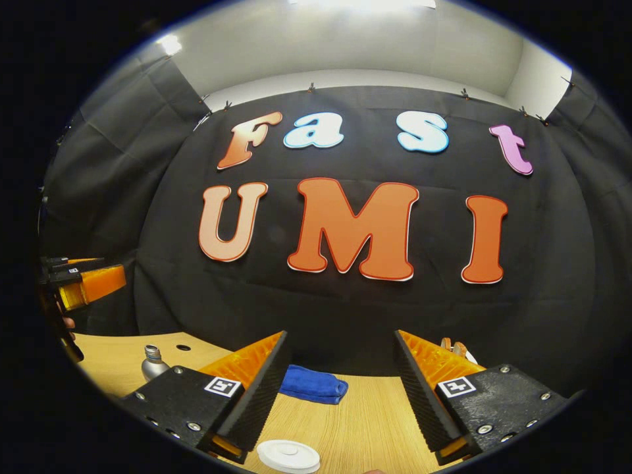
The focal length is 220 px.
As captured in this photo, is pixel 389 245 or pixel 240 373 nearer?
pixel 240 373

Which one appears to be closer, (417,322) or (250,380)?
(250,380)

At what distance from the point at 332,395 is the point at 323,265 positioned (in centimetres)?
40.4

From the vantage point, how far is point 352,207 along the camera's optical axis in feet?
1.850

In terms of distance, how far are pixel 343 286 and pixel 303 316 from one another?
157 mm

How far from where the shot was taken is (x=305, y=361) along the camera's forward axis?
54.4 cm

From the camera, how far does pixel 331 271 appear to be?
550 mm

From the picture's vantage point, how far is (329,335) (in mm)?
534

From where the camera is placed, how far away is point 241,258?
2.046 ft

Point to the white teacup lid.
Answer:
(288,455)

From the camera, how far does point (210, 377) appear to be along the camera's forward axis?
0.067 meters

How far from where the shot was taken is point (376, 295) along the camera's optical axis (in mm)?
513

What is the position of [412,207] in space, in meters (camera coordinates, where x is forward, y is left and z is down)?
(0.516, -0.259, -0.094)

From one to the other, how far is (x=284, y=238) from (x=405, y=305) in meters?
0.402

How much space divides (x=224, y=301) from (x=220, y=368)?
617 mm

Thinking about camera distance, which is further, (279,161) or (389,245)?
(279,161)

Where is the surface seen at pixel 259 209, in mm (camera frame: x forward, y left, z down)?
(641, 180, -98)

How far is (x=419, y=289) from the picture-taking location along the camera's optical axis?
48.1 cm
